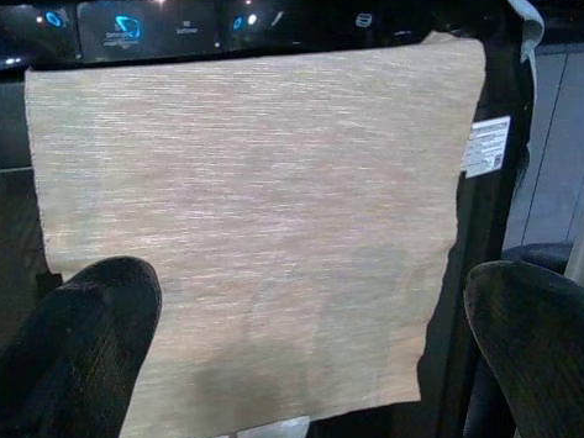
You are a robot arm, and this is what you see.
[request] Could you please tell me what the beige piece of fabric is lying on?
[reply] a dark, flat-topped appliance
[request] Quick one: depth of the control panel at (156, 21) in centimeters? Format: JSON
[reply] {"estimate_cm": 61.3}
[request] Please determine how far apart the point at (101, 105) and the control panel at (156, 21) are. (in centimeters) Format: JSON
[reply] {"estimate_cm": 39.7}
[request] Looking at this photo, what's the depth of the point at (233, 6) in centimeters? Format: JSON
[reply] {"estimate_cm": 63.2}
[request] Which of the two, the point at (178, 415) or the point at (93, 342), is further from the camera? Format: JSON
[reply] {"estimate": "point at (178, 415)"}
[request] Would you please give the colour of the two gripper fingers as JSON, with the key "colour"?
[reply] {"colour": "black"}
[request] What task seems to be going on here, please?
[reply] handling a piece of cloth
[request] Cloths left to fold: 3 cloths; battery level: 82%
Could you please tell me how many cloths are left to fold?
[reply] 3 cloths
